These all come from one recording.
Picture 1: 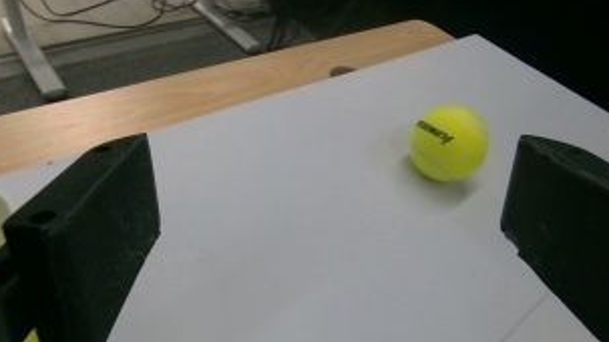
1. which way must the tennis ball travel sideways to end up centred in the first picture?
Left
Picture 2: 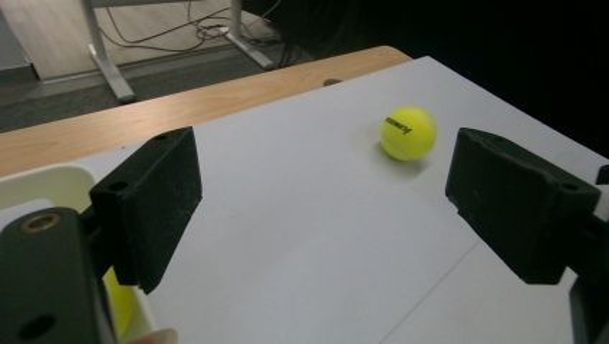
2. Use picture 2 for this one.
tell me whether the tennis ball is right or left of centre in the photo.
Right
